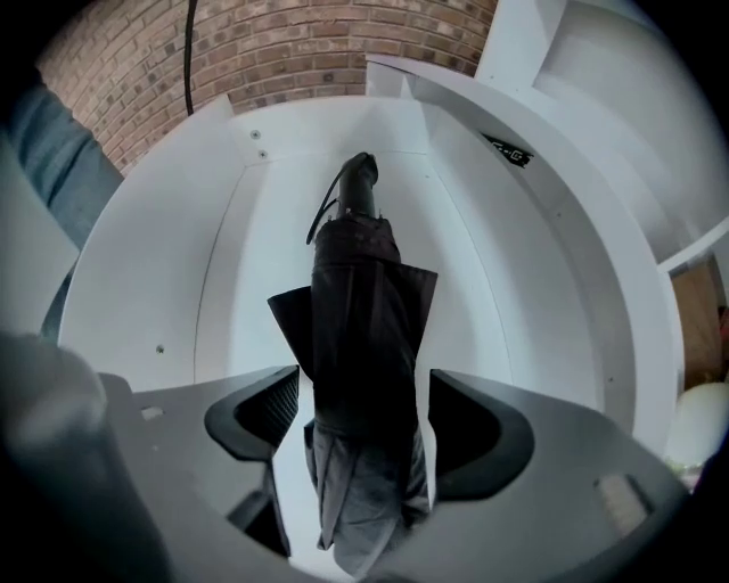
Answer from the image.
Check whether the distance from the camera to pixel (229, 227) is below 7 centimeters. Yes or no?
no
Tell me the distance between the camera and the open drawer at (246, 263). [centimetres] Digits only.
15.1
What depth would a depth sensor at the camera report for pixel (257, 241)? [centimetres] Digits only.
16.0
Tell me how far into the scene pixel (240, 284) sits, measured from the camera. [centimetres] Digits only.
14.3
